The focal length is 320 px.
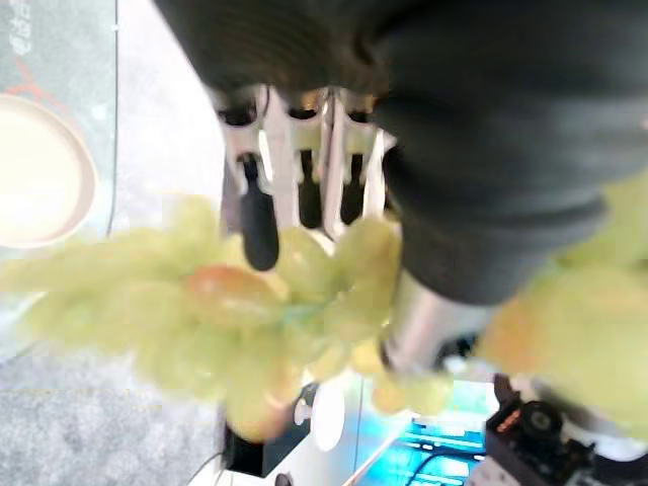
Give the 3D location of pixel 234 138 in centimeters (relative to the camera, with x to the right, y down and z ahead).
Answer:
(-3.3, -4.3, 10.7)

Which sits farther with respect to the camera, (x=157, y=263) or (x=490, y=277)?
(x=157, y=263)

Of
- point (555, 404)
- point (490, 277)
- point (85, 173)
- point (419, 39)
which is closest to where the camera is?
point (419, 39)

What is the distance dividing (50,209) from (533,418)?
60.8 centimetres

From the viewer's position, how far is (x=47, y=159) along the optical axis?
443mm

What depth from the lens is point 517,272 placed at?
67 millimetres

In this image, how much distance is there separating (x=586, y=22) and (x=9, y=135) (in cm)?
58.4

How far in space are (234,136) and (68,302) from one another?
0.349ft

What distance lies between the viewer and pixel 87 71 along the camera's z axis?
51.2 centimetres

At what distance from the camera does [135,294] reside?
136 millimetres

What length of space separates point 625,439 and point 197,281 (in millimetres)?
188

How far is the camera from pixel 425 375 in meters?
0.077

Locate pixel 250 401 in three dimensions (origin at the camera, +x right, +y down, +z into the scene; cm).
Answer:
(-2.9, 5.0, 11.5)

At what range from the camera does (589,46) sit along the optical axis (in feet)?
0.141

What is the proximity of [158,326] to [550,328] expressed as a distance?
134 millimetres

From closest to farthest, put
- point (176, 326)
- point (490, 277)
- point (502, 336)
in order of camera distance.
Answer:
1. point (490, 277)
2. point (502, 336)
3. point (176, 326)

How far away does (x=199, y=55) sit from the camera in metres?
0.064

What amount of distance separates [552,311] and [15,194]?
58.7 cm

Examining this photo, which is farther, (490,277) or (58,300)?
(58,300)

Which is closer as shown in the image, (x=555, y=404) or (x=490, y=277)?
(x=490, y=277)

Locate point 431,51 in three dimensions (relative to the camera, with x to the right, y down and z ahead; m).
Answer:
(0.014, -0.030, 0.045)

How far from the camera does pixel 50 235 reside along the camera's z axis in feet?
1.469

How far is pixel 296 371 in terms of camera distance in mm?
122
